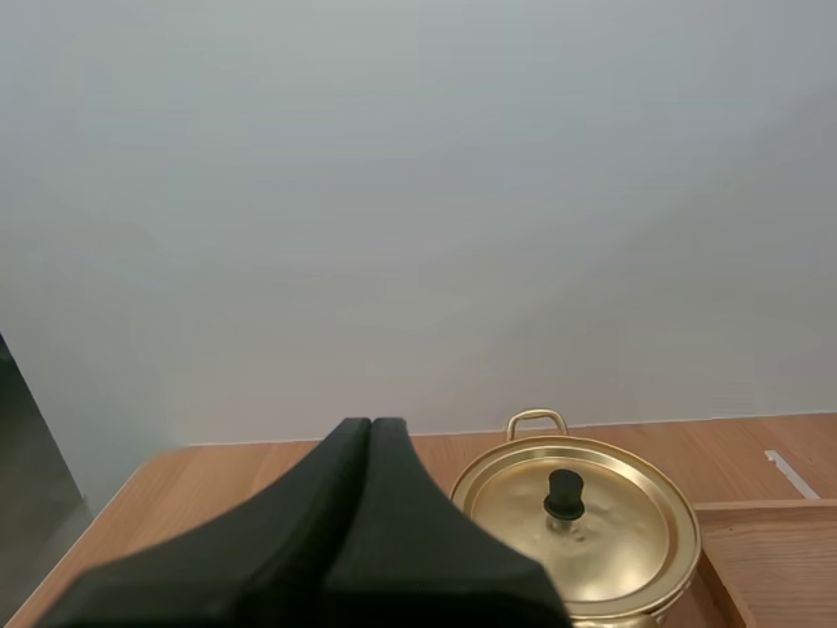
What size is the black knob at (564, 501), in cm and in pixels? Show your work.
True size ≈ 3.3 cm
Opposite edges: (564, 470), (564, 520)
Size in the image = 520 - 470 = 50 px
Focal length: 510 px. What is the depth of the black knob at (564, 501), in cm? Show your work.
Distance from the camera = focal length * true size / size in the image = 510 * 3.3 / 50 = 33.7 cm
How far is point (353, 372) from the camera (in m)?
0.548
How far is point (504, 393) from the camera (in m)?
0.554
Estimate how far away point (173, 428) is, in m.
0.582
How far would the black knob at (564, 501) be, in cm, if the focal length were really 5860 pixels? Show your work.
Distance from the camera = focal length * true size / size in the image = 5860 * 3.3 / 50 = 386.8 cm
